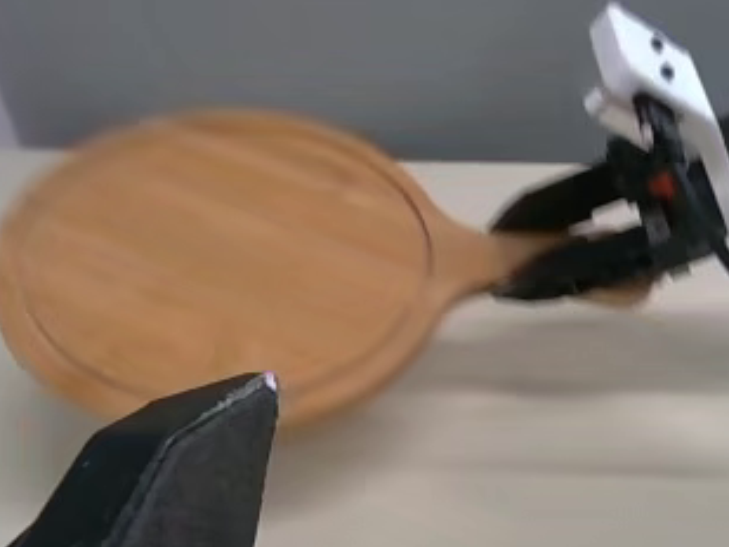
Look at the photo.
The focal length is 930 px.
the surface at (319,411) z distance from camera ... 35.4 cm
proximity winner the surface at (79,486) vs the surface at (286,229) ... the surface at (79,486)
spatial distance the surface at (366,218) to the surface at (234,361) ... 9.6 cm
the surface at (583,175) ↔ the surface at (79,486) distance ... 34.6 cm
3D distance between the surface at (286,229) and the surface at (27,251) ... 10.7 cm
